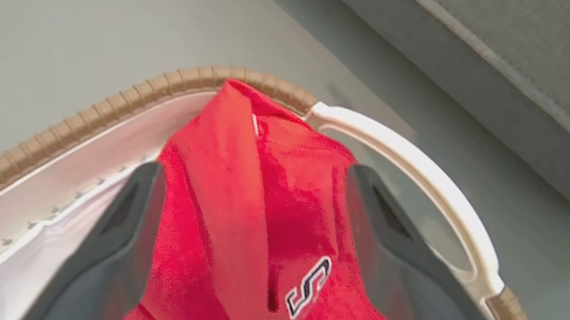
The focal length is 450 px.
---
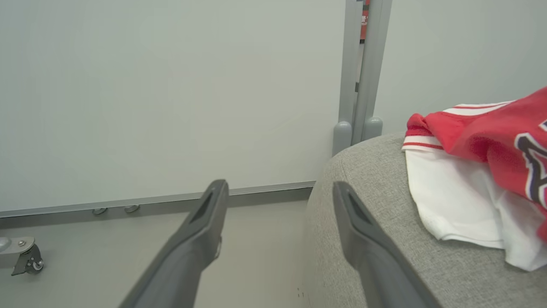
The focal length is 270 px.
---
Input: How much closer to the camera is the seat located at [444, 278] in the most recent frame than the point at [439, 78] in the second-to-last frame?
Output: 21.0 cm
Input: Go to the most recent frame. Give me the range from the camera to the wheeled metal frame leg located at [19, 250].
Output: 53.8 cm
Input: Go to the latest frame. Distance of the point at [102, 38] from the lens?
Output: 45.4 cm
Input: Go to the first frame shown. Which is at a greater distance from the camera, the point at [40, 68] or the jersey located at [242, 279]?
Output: The point at [40, 68]
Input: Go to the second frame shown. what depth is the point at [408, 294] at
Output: 6.0 cm
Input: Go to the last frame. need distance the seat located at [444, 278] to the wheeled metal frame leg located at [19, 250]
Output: 77.2 cm
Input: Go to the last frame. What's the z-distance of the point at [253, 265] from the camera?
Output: 54.5 cm
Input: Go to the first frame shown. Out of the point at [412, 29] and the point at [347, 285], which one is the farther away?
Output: The point at [412, 29]
